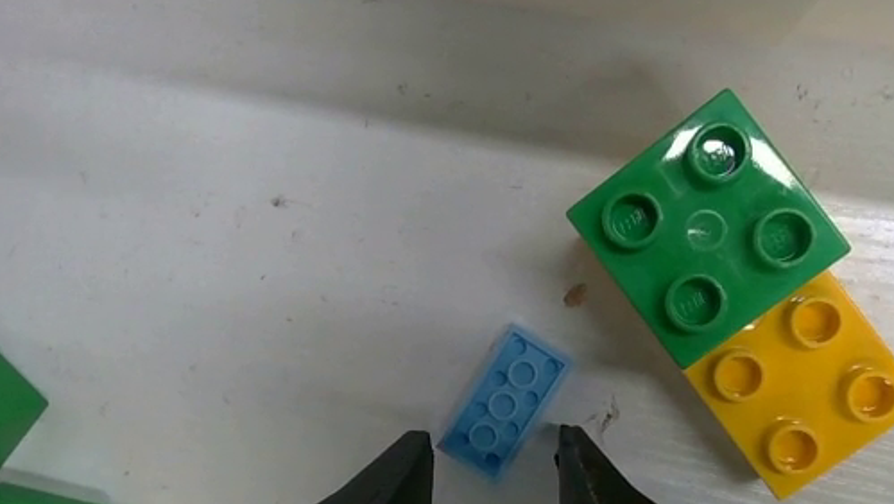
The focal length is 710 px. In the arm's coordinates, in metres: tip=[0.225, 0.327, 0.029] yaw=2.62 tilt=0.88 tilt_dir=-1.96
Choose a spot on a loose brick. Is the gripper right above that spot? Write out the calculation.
Loose brick: at (504, 397)
Going straight down, the gripper lands at: (497, 442)
Offset right in the image ~ 0.002 m
Offset up in the image ~ 0.009 m
Image right, in the arm's axes = (cos(yaw), sin(yaw)) = (cos(2.62), sin(2.62)) = (-0.867, 0.498)
Image up, in the arm's axes = (-sin(yaw), cos(yaw)) = (-0.498, -0.867)
Move = offset right * image right + offset up * image up = 0.002 * (-0.867, 0.498) + 0.009 * (-0.498, -0.867) = (-0.006, -0.007) m
Goal = tip + move = (0.225, 0.327) + (-0.006, -0.007) = (0.219, 0.320) m
Distance to move = sqrt((-0.006)**2 + (-0.007)**2) = 0.009 m
Lined up (within 0.02 m)? 0.009 < 0.02, so yes
